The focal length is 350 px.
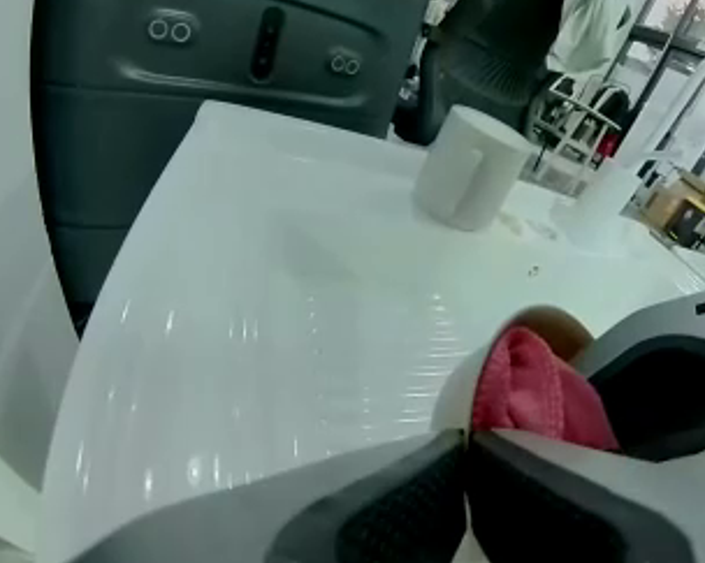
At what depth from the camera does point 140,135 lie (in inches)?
16.01

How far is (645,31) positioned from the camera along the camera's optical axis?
3.436 m

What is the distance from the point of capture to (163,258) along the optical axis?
170mm

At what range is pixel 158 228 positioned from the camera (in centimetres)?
18.2

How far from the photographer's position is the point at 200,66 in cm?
38.9

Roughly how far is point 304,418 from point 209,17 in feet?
1.450

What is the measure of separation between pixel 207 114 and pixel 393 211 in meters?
0.184

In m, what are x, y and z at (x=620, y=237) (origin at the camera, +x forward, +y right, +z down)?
(0.460, 0.432, -0.071)

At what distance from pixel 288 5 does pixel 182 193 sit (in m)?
0.333

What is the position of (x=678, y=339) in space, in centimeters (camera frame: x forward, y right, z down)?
(9.5, 12.0, 2.5)

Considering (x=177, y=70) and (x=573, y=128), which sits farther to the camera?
(x=573, y=128)

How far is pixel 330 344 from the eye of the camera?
18.2cm

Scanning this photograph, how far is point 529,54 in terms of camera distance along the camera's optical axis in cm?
76.4

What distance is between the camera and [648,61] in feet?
11.339

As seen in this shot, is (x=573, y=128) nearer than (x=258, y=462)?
No

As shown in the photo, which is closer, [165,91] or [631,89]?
[165,91]

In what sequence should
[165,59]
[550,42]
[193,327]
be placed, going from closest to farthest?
[193,327] → [165,59] → [550,42]

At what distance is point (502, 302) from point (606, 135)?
165.21 inches

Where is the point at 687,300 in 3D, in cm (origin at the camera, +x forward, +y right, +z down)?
(10.4, 13.8, 1.0)

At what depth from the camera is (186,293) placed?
16.4 cm

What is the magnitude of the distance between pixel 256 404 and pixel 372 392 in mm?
55

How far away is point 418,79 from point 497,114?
11.51 inches

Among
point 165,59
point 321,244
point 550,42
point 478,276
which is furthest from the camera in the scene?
point 550,42
